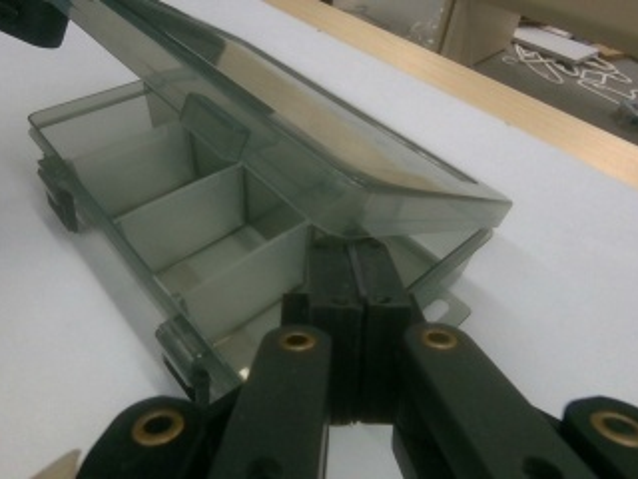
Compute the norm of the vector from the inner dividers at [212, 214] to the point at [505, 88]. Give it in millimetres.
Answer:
321 mm
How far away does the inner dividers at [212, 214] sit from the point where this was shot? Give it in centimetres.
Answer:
20.6 cm
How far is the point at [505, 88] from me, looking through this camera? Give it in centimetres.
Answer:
40.1 cm
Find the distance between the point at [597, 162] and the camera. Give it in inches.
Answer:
13.2 in
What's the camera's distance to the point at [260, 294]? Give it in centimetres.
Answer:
18.0 cm
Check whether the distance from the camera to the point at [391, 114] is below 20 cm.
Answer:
no
